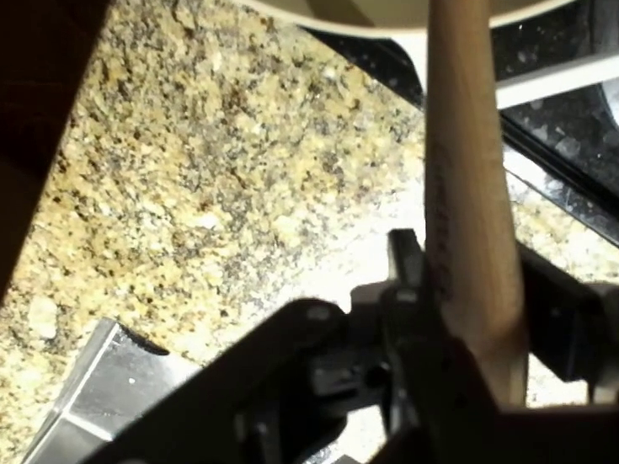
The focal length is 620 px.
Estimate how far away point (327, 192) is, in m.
0.460
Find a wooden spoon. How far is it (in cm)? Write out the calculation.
Pixel: (461, 95)
Edge pixels: (426, 162), (502, 155)
Size in the image = sqrt((502 - 426)^2 + (162 - 155)^2) = 76 px
Physical size: about 1.8 cm
Depth = focal length * physical size / size in the image = 620 * 1.8 / 76 = 14.7 cm
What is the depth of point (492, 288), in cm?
13.9
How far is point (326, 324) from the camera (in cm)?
11.6
